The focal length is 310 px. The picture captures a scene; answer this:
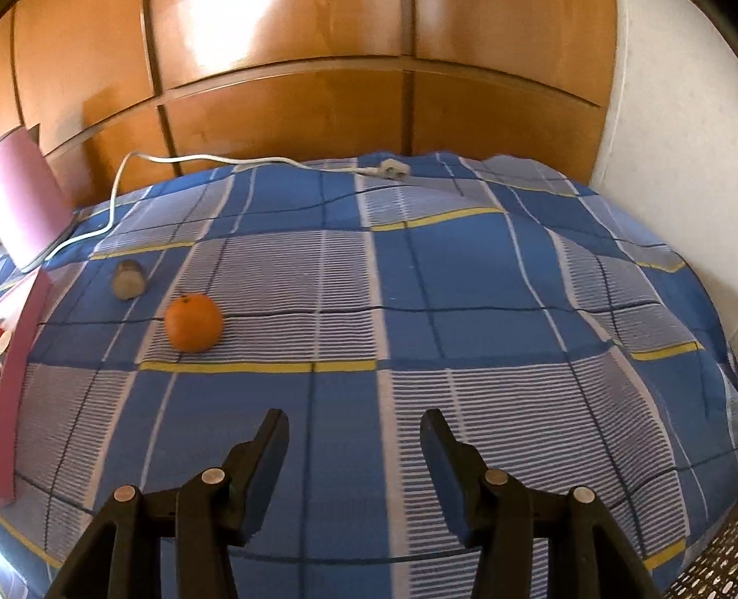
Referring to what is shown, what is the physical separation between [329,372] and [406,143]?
41.5 cm

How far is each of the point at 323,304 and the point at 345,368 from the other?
0.058 metres

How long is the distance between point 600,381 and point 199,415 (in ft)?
0.837

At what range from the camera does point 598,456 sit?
129mm

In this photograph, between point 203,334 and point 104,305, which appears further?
point 104,305

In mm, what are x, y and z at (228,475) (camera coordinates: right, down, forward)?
(-37, 46, 67)

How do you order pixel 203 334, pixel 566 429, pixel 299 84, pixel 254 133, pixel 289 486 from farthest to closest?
pixel 254 133 > pixel 299 84 > pixel 203 334 > pixel 566 429 > pixel 289 486

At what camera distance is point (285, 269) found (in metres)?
0.248

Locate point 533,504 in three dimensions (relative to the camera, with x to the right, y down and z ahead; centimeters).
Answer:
(4.5, 5.3, 6.2)

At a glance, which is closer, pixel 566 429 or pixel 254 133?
pixel 566 429

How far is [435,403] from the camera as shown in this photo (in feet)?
0.528

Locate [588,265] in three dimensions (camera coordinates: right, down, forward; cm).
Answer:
(19.2, -3.5, 22.6)

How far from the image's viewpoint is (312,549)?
100mm

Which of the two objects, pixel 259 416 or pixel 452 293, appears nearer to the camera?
pixel 259 416

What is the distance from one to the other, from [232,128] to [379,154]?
23.7 centimetres

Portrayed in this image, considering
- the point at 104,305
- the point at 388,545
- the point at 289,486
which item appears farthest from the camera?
the point at 104,305

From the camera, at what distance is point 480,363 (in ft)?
0.597

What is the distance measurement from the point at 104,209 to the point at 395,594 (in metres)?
0.619

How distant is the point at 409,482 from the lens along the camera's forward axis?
12.7 centimetres

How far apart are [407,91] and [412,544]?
0.515 metres

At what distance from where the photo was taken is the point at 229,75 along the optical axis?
34.9 cm

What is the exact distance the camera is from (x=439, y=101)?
0.408 metres

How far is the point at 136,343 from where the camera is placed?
18.7cm
